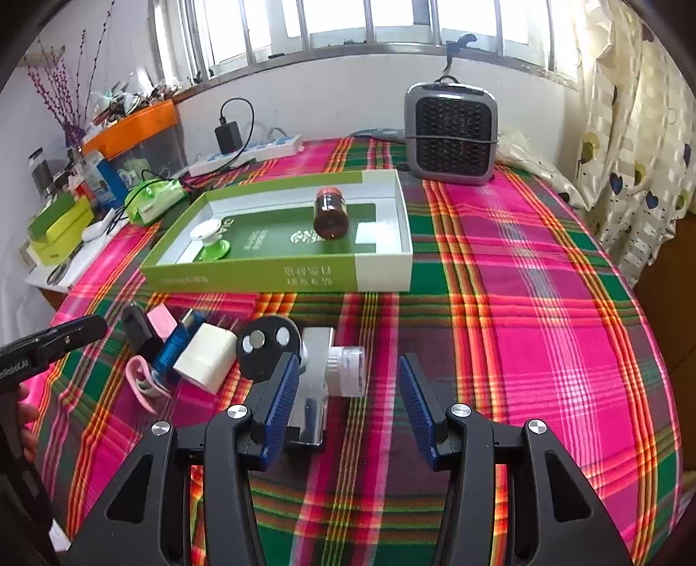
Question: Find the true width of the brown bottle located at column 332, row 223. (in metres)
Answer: Roughly 0.028 metres

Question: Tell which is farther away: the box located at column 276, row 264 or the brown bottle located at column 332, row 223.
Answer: The brown bottle

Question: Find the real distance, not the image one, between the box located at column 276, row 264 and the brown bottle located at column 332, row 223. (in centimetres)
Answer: Roughly 7.2 centimetres

